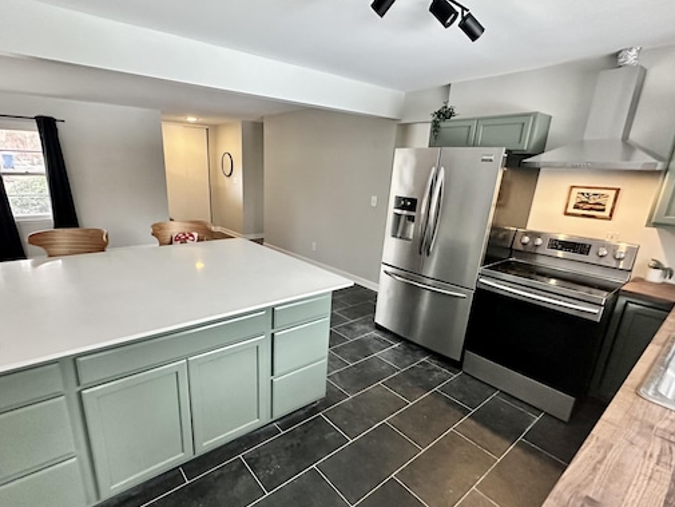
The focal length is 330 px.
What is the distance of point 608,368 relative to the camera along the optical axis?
243 centimetres

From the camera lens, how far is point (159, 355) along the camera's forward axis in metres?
1.41

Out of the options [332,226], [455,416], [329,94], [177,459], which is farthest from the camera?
[332,226]

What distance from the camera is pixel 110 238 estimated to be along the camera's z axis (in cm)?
509

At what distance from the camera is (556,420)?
7.83 feet

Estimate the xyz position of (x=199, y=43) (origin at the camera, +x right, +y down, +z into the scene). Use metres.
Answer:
(-1.02, -1.53, 2.41)

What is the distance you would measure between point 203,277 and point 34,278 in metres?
0.94

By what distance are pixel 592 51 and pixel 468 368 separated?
245 cm

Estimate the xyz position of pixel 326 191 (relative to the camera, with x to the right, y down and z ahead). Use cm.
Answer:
(-20, -88, 492)

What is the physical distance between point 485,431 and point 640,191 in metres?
1.96

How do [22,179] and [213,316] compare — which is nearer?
[213,316]

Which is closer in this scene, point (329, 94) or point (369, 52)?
point (369, 52)

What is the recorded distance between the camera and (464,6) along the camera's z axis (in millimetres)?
1947

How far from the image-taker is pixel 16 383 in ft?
3.53

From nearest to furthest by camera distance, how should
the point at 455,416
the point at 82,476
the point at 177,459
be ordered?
the point at 82,476 → the point at 177,459 → the point at 455,416

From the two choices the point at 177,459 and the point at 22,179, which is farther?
the point at 22,179

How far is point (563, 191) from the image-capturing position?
2863 millimetres

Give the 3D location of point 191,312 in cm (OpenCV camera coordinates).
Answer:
(-69, 28, 148)

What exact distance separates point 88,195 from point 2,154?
110 cm

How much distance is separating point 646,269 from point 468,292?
114cm

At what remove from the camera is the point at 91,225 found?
4.93m

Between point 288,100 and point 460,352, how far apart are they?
264 centimetres

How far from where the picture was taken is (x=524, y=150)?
110 inches
